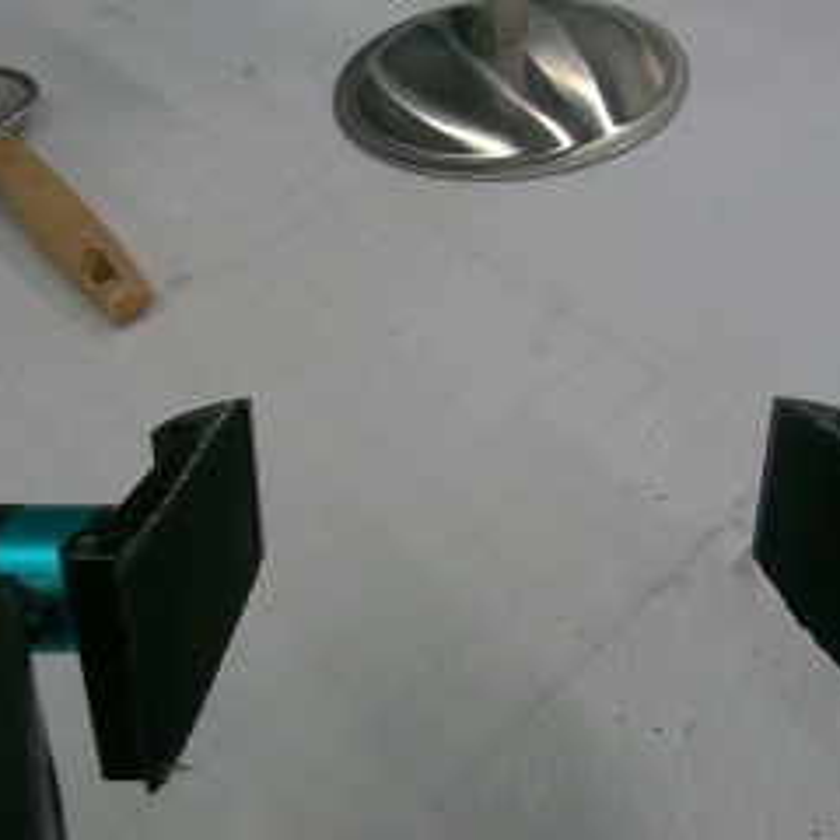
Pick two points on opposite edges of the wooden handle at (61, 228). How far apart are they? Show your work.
True size ≈ 2.1 cm
Edges: (40, 247), (85, 208)
Size in the image = √((85 - 40)² + (247 - 208)²) = 60 px
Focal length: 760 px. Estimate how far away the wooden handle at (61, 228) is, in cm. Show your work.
Distance = focal length · true size / size in the image = 760 · 2.1 / 60 = 26.6 cm
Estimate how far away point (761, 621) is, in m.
0.17
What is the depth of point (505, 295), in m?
0.24
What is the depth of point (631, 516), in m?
0.19
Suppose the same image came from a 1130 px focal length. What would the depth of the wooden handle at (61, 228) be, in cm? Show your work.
Distance = focal length · true size / size in the image = 1130 · 2.1 / 60 = 39.5 cm
